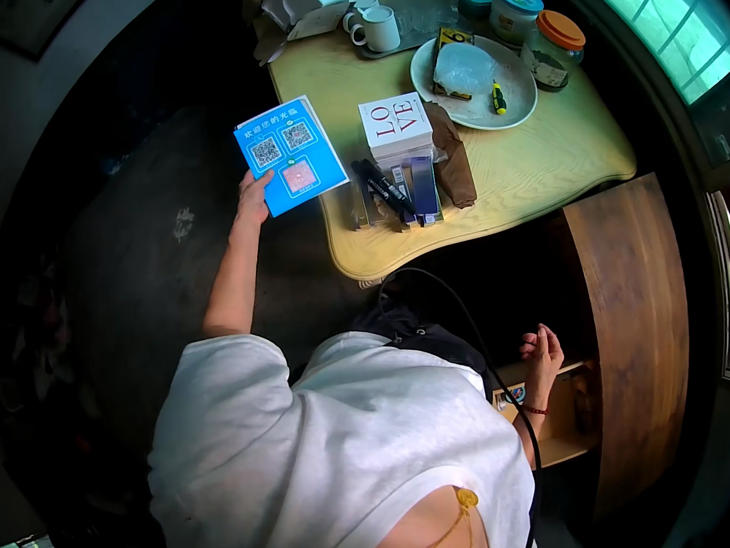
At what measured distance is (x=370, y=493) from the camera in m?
0.143

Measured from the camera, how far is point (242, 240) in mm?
433

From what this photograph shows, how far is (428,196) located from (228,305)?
389mm

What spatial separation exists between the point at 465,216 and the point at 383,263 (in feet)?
0.642

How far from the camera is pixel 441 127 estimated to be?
0.541 metres

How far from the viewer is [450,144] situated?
560mm

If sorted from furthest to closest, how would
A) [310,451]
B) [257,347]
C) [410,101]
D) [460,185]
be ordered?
[460,185]
[410,101]
[257,347]
[310,451]

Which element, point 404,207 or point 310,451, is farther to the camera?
point 404,207

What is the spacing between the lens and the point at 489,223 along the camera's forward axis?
0.563 metres

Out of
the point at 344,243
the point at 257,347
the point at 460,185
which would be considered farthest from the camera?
the point at 344,243

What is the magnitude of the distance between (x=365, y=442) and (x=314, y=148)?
483 millimetres

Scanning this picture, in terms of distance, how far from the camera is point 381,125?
0.463 m

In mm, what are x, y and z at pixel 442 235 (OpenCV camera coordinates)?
(157, -77, 580)

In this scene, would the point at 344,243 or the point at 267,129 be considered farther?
the point at 344,243

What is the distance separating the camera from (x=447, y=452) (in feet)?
0.659

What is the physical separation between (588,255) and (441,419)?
45.1 centimetres

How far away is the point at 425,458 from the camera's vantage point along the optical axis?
0.620 ft

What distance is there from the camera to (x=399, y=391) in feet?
0.750

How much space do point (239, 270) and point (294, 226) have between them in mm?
1027

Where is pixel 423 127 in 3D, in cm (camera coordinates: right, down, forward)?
(10.2, -24.8, 44.9)

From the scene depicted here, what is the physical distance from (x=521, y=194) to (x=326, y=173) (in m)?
0.409

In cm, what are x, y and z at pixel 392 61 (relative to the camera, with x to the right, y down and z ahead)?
(7.9, -54.3, 61.1)

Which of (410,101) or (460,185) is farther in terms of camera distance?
(460,185)
